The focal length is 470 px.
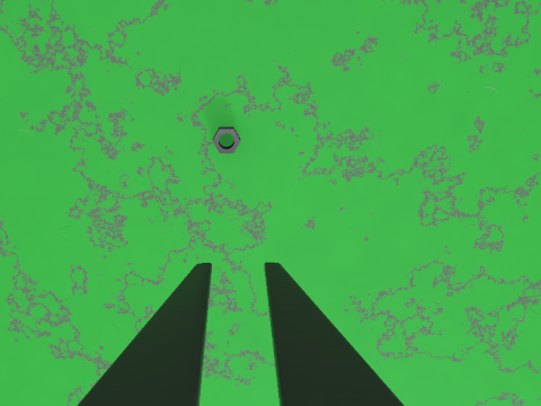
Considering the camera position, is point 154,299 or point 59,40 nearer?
point 59,40

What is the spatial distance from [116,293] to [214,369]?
100 mm

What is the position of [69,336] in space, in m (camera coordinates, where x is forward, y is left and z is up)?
(0.348, 0.155, -0.103)

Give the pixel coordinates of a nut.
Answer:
(220, 146)

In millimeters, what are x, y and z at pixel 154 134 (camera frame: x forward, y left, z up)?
(304, 77, 45)

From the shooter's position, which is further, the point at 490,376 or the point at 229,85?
the point at 490,376

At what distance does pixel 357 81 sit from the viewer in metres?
0.31

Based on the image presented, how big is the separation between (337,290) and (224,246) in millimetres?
92

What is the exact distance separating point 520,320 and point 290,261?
0.19m

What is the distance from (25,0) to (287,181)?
19.9 cm

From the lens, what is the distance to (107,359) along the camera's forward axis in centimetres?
35.8

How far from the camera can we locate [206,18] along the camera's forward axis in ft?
0.93

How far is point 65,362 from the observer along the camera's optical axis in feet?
1.17

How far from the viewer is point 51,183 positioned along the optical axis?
0.31 metres

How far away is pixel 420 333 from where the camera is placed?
0.38 metres

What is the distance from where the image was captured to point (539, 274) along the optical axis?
366mm

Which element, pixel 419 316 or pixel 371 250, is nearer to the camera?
pixel 371 250

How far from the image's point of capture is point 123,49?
0.28 m
